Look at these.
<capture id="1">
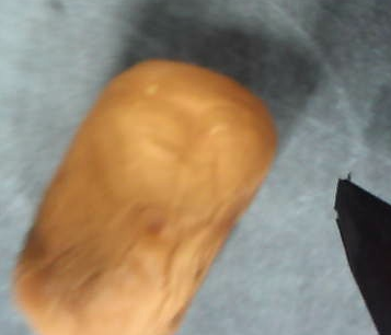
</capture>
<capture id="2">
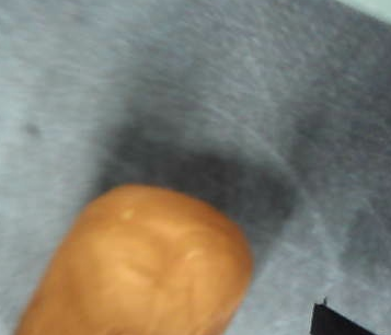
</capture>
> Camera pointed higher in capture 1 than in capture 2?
No
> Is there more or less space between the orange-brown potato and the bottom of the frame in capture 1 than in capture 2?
More
